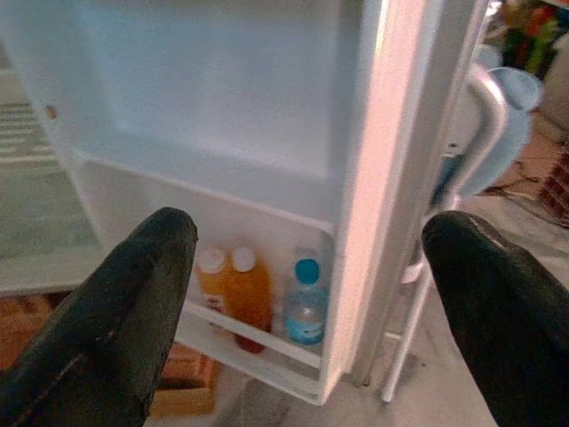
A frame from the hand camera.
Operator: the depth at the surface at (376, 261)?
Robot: about 37.6 centimeters
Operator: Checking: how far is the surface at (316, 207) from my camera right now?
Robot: about 32.9 centimeters
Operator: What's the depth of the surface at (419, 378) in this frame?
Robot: about 85.1 centimeters
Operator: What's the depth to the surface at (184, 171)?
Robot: about 37.6 centimeters
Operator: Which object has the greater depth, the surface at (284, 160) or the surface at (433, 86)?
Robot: the surface at (284, 160)
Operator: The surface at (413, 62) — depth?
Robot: about 24.5 centimeters
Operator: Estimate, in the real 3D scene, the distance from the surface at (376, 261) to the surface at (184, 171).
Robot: about 22.4 centimeters
